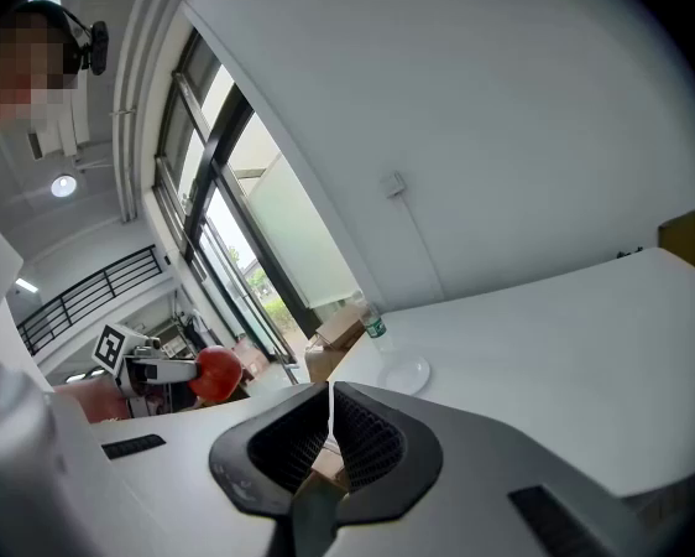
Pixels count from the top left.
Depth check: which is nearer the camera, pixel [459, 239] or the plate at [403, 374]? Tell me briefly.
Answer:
The plate at [403, 374] is in front.
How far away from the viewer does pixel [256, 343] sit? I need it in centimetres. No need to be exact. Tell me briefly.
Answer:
262 centimeters, roughly.
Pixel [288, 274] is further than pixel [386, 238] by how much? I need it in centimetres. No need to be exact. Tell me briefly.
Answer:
86 centimeters, approximately.
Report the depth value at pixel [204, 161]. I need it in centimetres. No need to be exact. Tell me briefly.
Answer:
It's roughly 143 centimeters from the lens.
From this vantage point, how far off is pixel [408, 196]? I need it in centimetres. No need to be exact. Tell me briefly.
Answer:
68 centimeters or so.
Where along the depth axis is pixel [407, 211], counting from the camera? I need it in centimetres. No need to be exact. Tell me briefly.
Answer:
About 71 centimeters.
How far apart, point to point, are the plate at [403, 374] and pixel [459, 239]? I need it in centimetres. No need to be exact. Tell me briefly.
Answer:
Approximately 52 centimeters.
